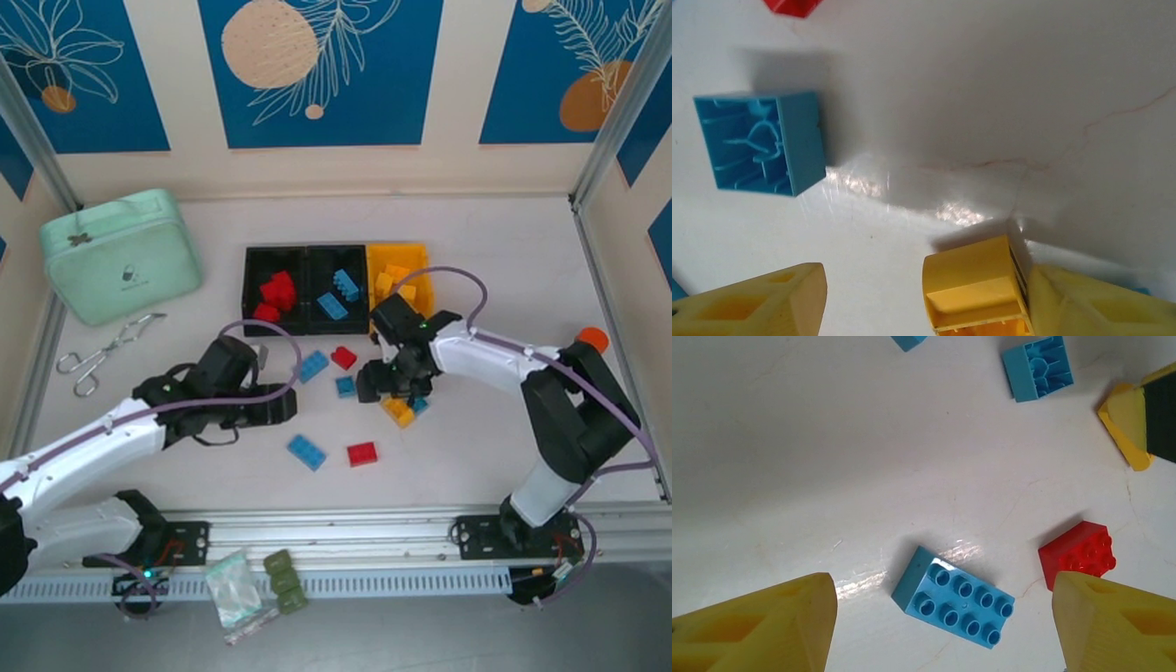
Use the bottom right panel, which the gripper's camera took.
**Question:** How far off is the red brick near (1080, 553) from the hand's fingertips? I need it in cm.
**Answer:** 15.9 cm.

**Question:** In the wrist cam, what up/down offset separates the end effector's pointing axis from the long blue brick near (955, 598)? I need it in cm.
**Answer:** Down by 7.0 cm.

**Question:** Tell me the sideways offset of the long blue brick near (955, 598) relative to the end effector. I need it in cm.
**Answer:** Right by 0.7 cm.

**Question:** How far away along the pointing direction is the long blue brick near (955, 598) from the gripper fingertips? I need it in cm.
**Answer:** 6.2 cm.

